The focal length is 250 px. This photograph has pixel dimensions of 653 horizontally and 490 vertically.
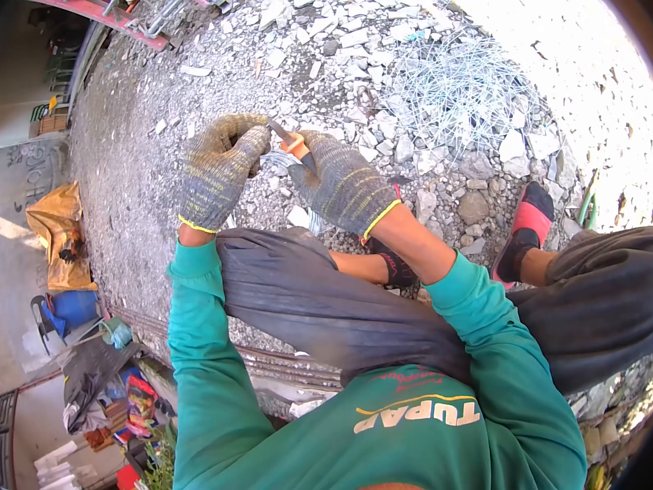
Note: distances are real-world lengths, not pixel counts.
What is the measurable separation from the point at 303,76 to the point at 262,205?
0.469 meters

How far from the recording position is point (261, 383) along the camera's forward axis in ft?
3.263

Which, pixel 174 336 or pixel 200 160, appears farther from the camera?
pixel 174 336

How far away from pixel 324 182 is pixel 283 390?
0.955 metres

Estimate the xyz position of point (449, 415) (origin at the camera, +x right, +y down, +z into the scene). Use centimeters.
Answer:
(13.4, 17.7, 19.7)

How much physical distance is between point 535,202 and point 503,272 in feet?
0.629

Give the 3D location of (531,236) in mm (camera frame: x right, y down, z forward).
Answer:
(459, -21, 425)

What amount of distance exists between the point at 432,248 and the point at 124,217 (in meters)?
2.172

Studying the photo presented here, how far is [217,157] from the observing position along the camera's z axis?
0.756 ft

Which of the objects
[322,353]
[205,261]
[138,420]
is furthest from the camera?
[138,420]

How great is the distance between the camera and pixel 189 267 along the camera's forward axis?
26.1 centimetres

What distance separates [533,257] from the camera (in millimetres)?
368

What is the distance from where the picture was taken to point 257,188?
0.848m

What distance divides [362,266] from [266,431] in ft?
1.301

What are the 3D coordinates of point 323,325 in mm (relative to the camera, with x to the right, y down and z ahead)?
(-4, 119, 361)

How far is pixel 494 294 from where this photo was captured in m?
0.261

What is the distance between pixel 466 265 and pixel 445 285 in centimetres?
3.6

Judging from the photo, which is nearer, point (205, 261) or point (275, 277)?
point (205, 261)

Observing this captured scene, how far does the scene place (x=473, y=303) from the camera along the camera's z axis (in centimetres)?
26.4

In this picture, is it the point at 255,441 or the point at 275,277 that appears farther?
the point at 275,277

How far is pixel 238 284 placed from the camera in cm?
34.6

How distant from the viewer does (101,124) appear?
1.596 m

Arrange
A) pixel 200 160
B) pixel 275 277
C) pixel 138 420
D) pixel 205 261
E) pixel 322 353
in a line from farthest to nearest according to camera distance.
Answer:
pixel 138 420
pixel 322 353
pixel 275 277
pixel 205 261
pixel 200 160
